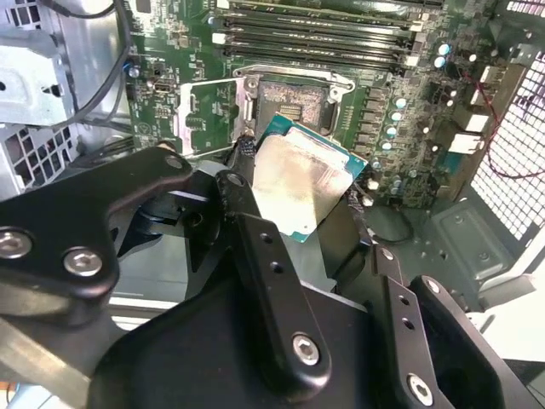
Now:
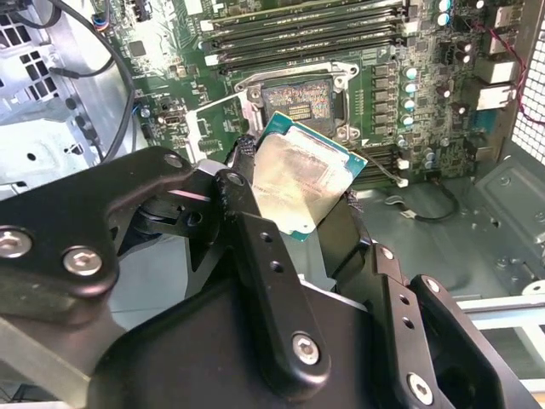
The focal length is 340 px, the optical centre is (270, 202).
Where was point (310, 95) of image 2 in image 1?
[304, 98]
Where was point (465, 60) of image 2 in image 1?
[448, 104]
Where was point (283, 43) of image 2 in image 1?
[292, 42]
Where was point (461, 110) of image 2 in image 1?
[434, 148]
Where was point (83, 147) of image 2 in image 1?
[64, 92]
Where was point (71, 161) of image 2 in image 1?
[47, 102]
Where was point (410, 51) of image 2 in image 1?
[403, 82]
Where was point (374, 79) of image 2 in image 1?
[366, 100]
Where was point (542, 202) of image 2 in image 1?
[486, 244]
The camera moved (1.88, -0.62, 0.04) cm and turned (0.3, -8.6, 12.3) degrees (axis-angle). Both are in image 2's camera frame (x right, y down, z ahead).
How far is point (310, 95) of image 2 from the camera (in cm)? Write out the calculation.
In image 1: (304, 98)
Lens distortion: small
Corrected for the turn = (304, 98) rotated by (-0.3, 8.6, -12.3) degrees = (333, 87)
Parallax in x = 333 - 310 = 23 px
Pixels from centre = 333 - 270 = 63 px
Depth = (focal length × move right - pixels from centre × move ahead) / parallax = (340 × 1.88 - 63 × 0.04) / 23 = (639.2 - 2.52) / 23 = 636.68 / 23 = 27.7 cm
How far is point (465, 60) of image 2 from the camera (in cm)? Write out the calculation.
In image 1: (448, 104)
Lens distortion: small
Corrected for the turn = (448, 104) rotated by (-0.3, 8.6, -12.3) degrees = (490, 52)
Parallax in x = 490 - 465 = 25 px
Pixels from centre = 490 - 270 = 220 px
Depth = (focal length × move right - pixels from centre × move ahead) / parallax = (340 × 1.88 - 220 × 0.04) / 25 = (639.2 - 8.8) / 25 = 630.4 / 25 = 25.2 cm
